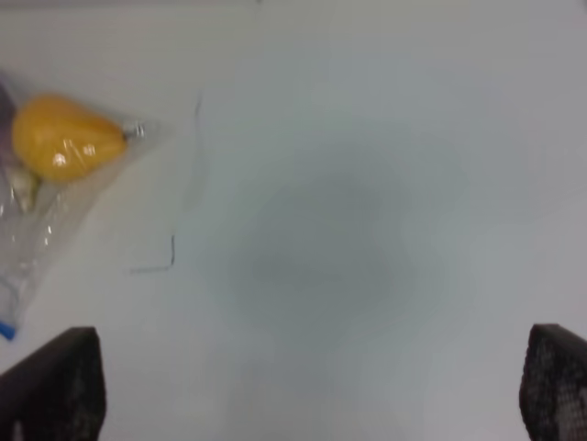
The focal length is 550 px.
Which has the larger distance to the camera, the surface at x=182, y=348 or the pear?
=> The pear lies farther out.
